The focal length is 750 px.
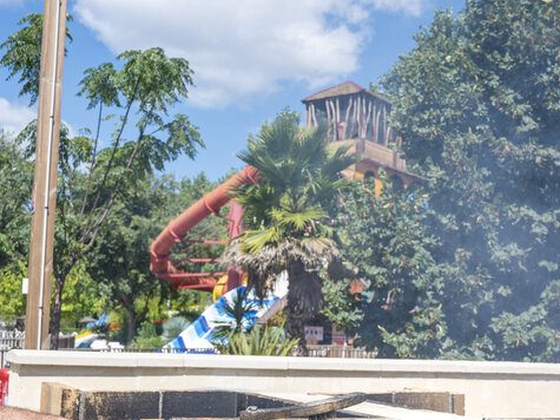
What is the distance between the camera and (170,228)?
2823 cm

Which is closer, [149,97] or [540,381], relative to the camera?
[540,381]

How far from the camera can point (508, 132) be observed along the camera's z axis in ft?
60.6

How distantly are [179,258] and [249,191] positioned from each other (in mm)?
11918

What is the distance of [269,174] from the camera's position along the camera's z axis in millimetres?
21870

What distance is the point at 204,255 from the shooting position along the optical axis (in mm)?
39263

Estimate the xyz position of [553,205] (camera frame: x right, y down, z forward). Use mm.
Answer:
(6266, -55, 17908)

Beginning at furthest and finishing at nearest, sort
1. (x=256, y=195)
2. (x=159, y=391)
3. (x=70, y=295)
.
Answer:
(x=70, y=295)
(x=256, y=195)
(x=159, y=391)

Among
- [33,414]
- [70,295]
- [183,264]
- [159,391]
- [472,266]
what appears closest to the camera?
[33,414]

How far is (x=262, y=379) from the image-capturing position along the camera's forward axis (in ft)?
26.3

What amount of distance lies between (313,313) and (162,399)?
54.8 feet

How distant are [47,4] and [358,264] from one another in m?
11.5

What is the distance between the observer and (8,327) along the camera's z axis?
1281 inches

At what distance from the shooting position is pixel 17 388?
6817 mm

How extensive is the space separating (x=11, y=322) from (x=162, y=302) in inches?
299

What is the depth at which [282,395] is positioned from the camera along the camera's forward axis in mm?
5955

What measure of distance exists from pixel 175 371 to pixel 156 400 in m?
1.68

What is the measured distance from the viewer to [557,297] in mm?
17250

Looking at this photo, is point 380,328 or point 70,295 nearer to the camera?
point 380,328

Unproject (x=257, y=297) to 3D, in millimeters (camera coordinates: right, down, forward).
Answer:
(-678, 2604, 21932)

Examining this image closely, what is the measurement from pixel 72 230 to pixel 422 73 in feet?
33.2

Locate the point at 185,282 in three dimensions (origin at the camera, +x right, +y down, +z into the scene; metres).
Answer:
(-4.19, 3.22, 32.70)

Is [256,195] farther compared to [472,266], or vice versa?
[256,195]
